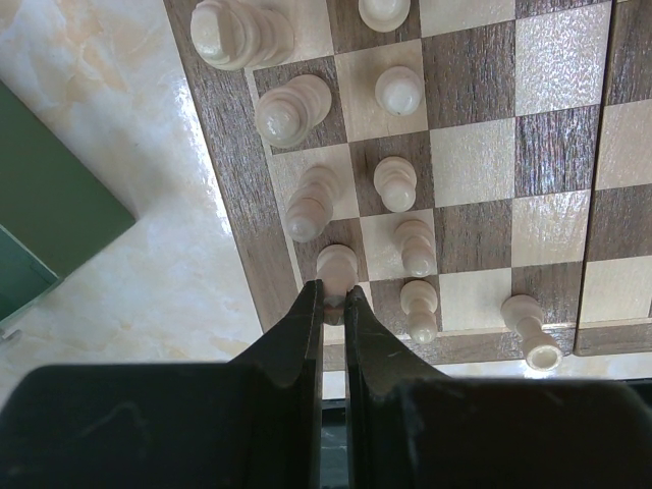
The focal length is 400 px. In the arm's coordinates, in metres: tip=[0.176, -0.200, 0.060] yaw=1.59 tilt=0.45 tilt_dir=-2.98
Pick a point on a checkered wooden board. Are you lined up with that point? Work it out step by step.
Checkered wooden board: at (499, 142)
Spot straight below the gripper: (338, 263)
Offset right in the image ≈ 0.059 m
Offset up in the image ≈ 0.053 m
Image right, in the arm's axes = (cos(yaw), sin(yaw)) = (cos(1.59), sin(1.59)) = (-0.019, 1.000)
Image up, in the arm's axes = (-sin(yaw), cos(yaw)) = (-1.000, -0.019)
Move = offset right · image right + offset up · image up = 0.059 · (-0.019, 1.000) + 0.053 · (-1.000, -0.019) = (-0.054, 0.058) m
Goal = tip + move = (0.176, -0.200) + (-0.054, 0.058) = (0.122, -0.142) m
Length of the move = √((-0.054)² + 0.058²) = 0.079 m
Lined up (within 0.02 m)? 0.079 ≥ 0.02, so no
